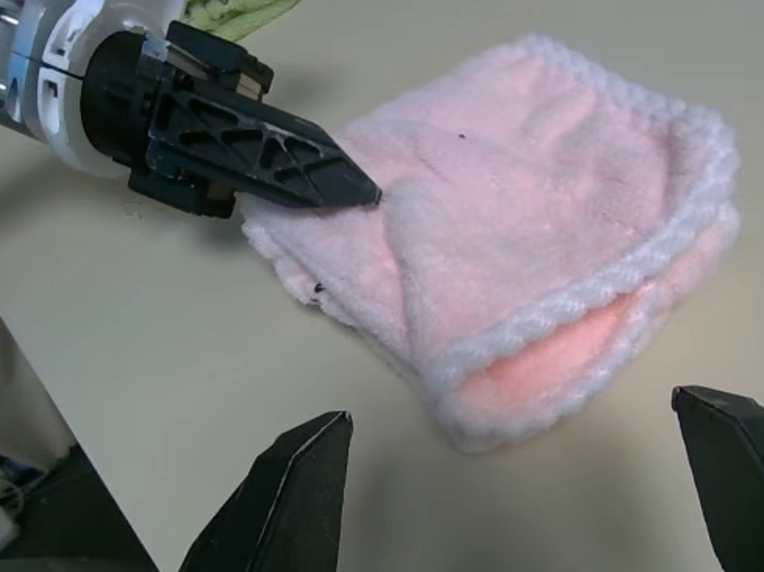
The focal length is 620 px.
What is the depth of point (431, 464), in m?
0.190
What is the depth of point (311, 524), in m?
0.101
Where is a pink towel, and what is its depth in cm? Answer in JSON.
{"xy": [556, 210], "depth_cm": 21.2}
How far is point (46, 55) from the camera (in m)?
0.204
